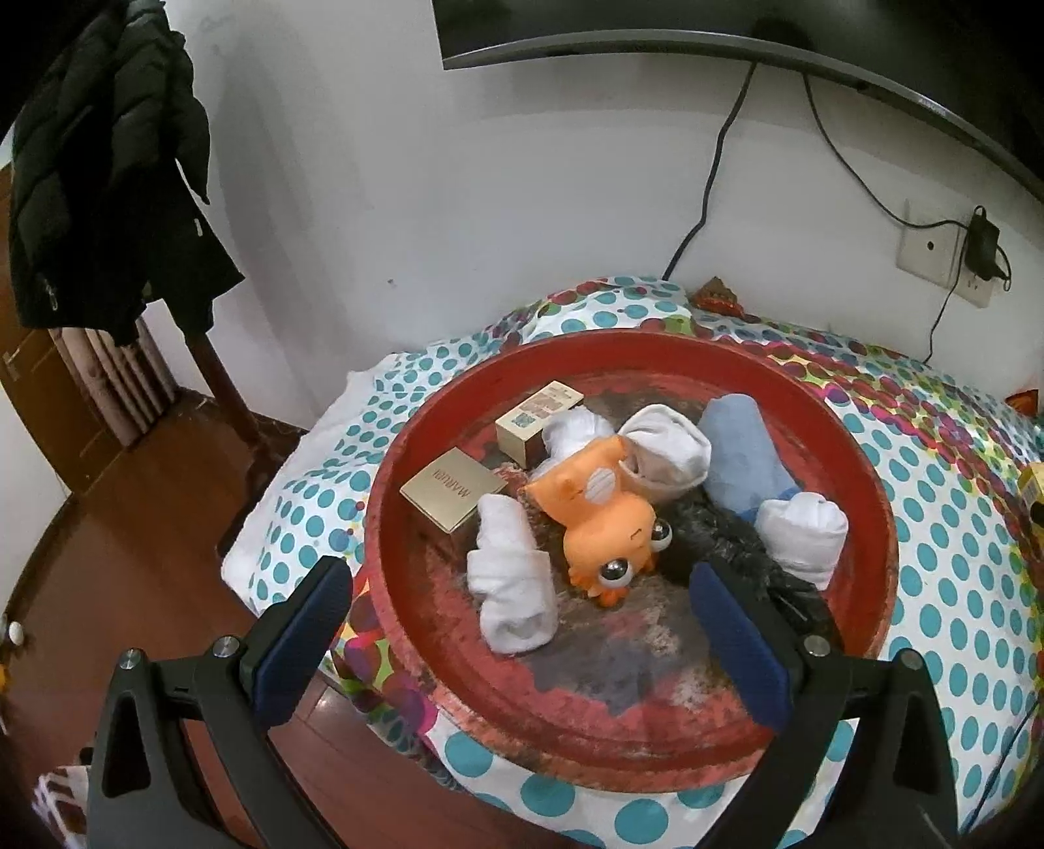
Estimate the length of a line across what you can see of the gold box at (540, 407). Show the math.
Physical span ~ 6.7 cm
Opposite edges: (508, 456), (558, 381)
Apparent span = sqrt((558 - 508)**2 + (456 - 381)**2) = 90 px
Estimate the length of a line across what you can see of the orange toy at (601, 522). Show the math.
Physical span ~ 4.6 cm
Opposite edges: (563, 542), (646, 501)
Apparent span = sqrt((646 - 563)**2 + (542 - 501)**2) = 93 px
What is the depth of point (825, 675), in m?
0.051
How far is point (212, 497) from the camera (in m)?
1.155
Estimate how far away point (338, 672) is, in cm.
20.9
